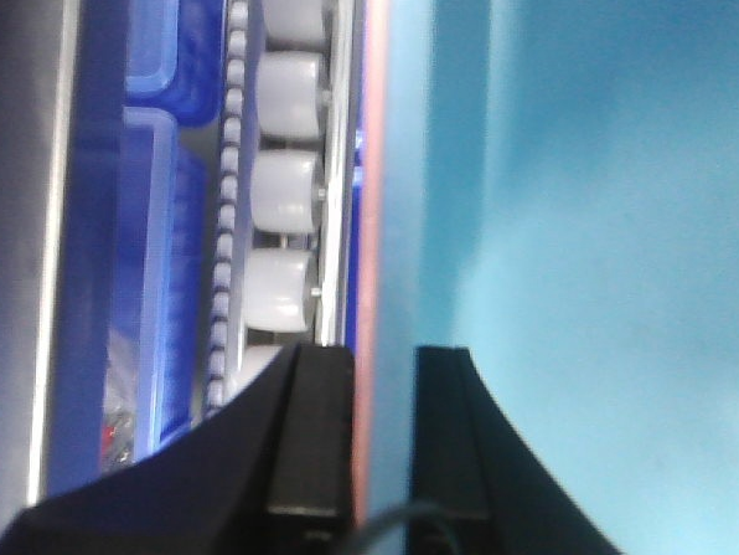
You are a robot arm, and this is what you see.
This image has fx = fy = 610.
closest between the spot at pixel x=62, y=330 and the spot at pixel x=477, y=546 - The spot at pixel x=477, y=546.
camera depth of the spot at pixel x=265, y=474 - 8.0 centimetres.
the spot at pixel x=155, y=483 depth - 7.2 centimetres.
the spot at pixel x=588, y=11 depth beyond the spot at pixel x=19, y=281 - 3.1 centimetres.
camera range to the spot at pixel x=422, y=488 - 7.8 centimetres.
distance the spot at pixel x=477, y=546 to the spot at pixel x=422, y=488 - 1.0 centimetres.
